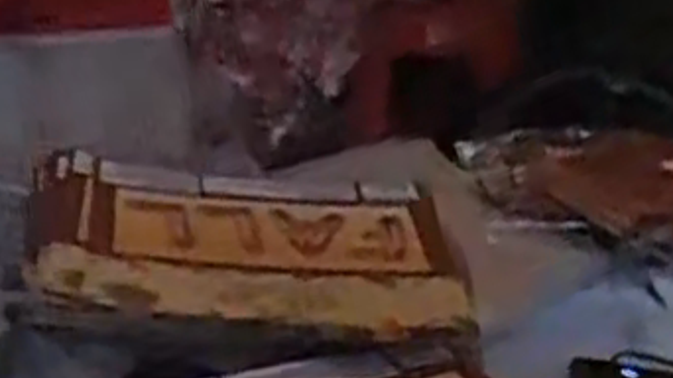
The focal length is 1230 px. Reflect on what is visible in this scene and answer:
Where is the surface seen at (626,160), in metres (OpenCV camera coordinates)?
(0.244, -0.023, 1.063)

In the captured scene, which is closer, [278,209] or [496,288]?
[278,209]

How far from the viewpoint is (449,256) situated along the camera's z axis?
2.214 feet

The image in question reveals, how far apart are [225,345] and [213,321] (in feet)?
0.04

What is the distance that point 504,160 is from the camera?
3.753ft

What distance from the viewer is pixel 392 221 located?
0.70 m

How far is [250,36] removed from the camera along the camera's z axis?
1.53 metres

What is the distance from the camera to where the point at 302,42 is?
1.57 metres

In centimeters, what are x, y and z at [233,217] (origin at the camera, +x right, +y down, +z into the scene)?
(-5.8, 1.6, 68.3)

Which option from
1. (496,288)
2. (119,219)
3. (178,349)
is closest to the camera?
(178,349)

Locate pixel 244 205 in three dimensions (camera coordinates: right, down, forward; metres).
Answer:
(-0.052, 0.010, 0.702)

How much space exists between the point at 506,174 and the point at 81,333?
611mm

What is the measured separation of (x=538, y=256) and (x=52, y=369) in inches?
19.82

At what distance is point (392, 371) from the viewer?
24.38 inches

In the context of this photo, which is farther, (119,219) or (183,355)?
(119,219)

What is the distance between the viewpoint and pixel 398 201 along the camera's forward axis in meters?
0.72

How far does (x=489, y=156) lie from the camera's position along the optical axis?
1.15 m

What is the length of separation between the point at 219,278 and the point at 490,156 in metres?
0.57

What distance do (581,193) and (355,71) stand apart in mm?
783

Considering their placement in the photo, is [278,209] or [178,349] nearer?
[178,349]

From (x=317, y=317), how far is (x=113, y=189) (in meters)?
0.15

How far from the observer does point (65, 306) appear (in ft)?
1.91

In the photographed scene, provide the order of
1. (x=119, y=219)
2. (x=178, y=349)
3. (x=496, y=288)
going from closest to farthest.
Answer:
(x=178, y=349) → (x=119, y=219) → (x=496, y=288)
